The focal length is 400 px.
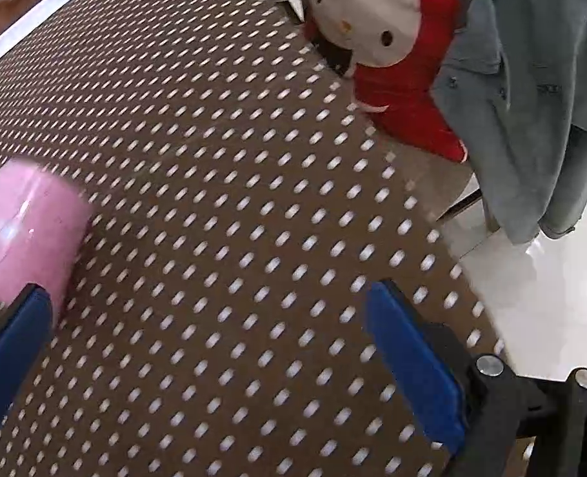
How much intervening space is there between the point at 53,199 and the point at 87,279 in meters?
0.047

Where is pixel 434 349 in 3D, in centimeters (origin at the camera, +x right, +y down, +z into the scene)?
(3.4, 2.7, 8.8)

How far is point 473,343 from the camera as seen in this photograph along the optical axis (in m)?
0.127

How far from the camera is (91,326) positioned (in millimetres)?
173

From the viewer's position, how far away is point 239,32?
22.1 centimetres

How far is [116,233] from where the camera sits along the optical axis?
19.1 cm

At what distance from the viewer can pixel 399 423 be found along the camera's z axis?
0.124m

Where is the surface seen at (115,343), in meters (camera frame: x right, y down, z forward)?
(-0.079, 0.051, 0.166)

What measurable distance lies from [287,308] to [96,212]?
12.2 cm

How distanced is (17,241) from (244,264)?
0.101 metres

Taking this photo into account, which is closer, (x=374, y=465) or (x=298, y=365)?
(x=374, y=465)

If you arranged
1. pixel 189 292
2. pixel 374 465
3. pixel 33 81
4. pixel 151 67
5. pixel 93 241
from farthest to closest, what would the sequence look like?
pixel 33 81
pixel 151 67
pixel 93 241
pixel 189 292
pixel 374 465

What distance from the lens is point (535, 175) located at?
1.503ft

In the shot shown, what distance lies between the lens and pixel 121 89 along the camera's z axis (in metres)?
0.236

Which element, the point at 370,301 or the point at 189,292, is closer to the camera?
the point at 370,301

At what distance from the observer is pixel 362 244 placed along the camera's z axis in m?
0.153

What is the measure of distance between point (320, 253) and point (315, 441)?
72mm
